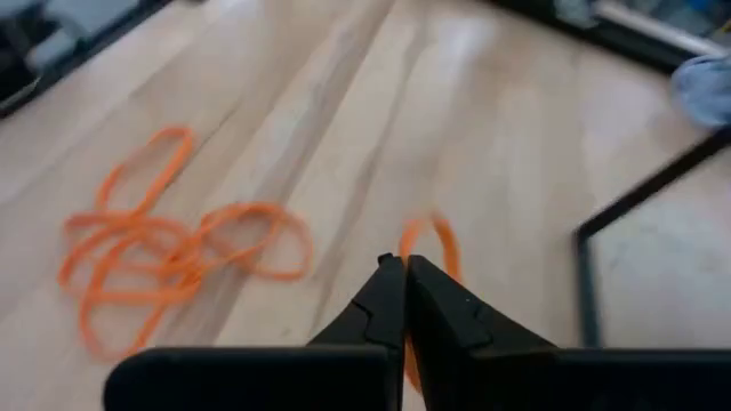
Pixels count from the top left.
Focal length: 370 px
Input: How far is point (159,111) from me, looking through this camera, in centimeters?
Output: It's 26.4 cm away.
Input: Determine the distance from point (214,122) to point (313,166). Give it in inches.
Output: Around 3.1 in.
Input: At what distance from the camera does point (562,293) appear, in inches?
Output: Roughly 10.2 in.
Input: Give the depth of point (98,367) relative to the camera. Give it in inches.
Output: I'd say 6.8 in.
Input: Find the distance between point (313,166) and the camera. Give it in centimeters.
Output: 27.0 cm from the camera.
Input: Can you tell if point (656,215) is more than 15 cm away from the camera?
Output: yes
